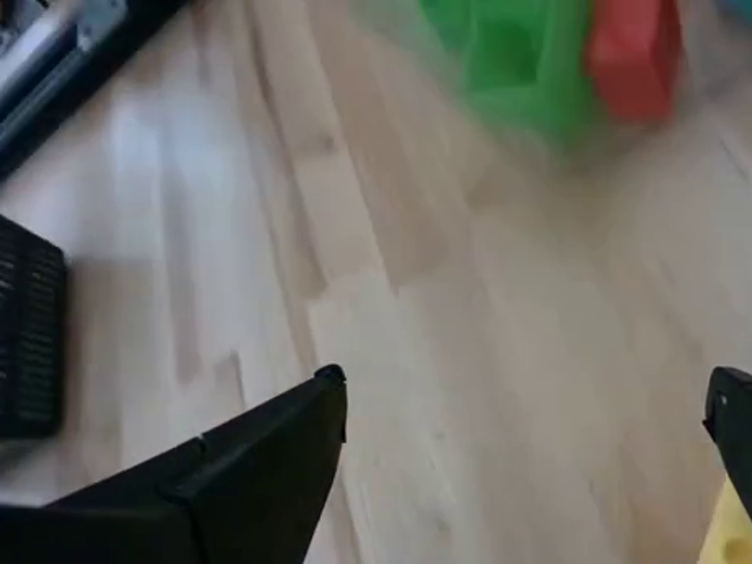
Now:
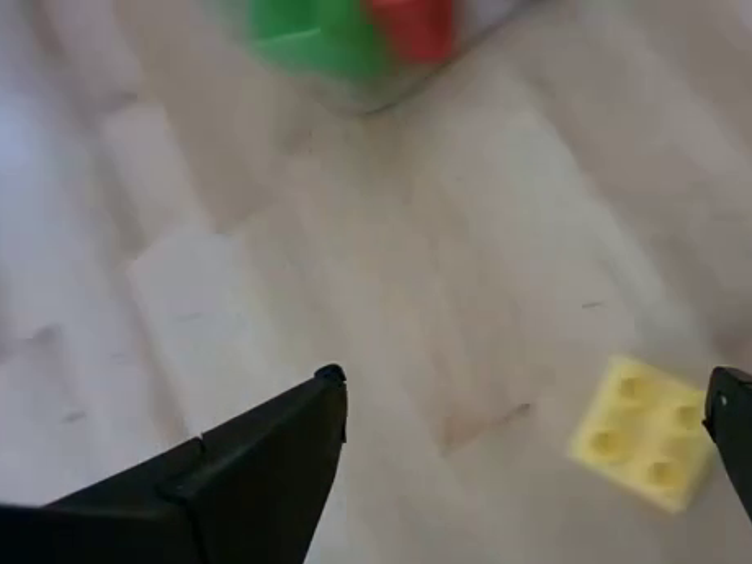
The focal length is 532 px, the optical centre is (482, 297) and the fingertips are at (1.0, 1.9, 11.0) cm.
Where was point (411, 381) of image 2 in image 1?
[588, 469]
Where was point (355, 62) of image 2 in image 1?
[564, 121]
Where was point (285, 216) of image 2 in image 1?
[464, 269]
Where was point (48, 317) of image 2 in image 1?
[231, 346]
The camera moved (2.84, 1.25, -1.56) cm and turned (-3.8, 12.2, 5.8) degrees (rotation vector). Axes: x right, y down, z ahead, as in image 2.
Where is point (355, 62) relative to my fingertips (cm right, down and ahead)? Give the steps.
Same point in image 1: (564, 121)
Lens distortion: small
With the camera's turn undone = (564, 121) rotated by (3.8, -12.2, -5.8) degrees = (430, 80)
Disparity in x = 430 - 355 = 75 px
Pixels from centre = 430 - 482 = -52 px
Depth = (focal length · move right - pixels from centre · move ahead) / disparity = (532 · 2.84 - (-52) · (-1.56)) / 75 = (1510.88 - 81.12) / 75 = 1429.76 / 75 = 19.1 cm
Right of the camera = (x - centre x) · depth / focal length = (355 - 482) · 19.1 / 532 = -4.6 cm
Down from the camera = (y - centre y) · depth / focal length = (62 - 297) · 19.1 / 532 = -8.4 cm
From the fingertips = (right, down, depth) - fingertips = (-4.6, -8.4, 19.1) - (1.0, 1.9, 11.0) = (-5.6, -10.3, 8.1) cm
Between the fingers? no
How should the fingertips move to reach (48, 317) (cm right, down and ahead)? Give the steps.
Same point in image 1: (231, 346)
Lens distortion: small, but the parallax is too slight for a reliable depth
Depth by eye ≈ 23.6 cm
Right of the camera ≈ -19.6 cm
Down from the camera ≈ 0.9 cm
From the fingertips = (right, down, depth) - fingertips = (-19.6, 0.9, 23.6) - (1.0, 1.9, 11.0) = (-20.6, -1.0, 12.6) cm
Between the fingers? no
